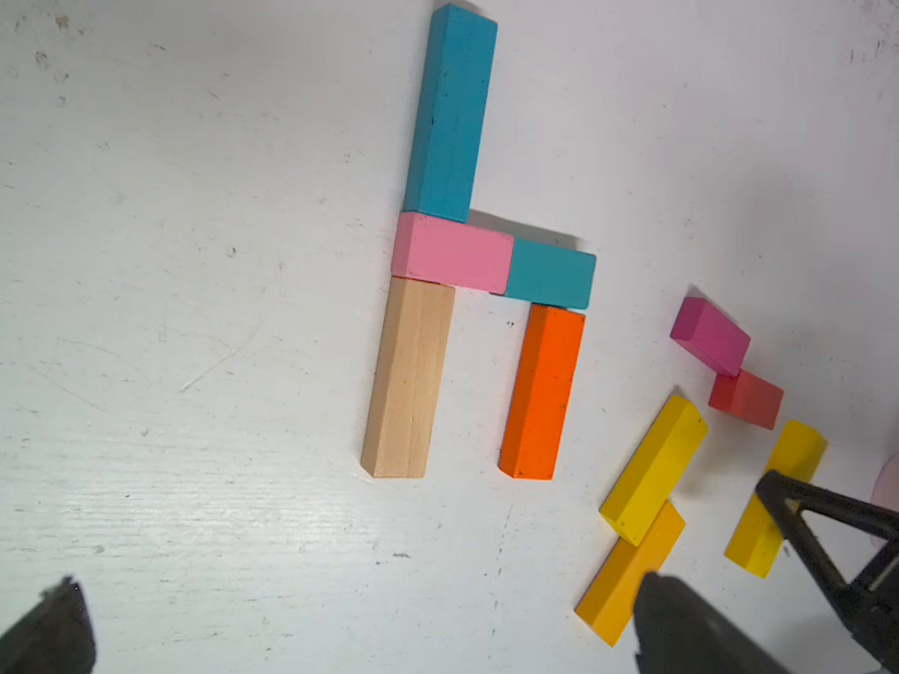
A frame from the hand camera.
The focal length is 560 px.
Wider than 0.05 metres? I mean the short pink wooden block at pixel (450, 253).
Nope.
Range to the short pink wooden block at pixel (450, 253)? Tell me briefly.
0.268 metres, roughly.
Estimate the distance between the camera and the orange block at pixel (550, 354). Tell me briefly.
Roughly 0.305 metres from the viewpoint.
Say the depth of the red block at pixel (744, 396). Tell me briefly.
It's about 0.388 metres away.
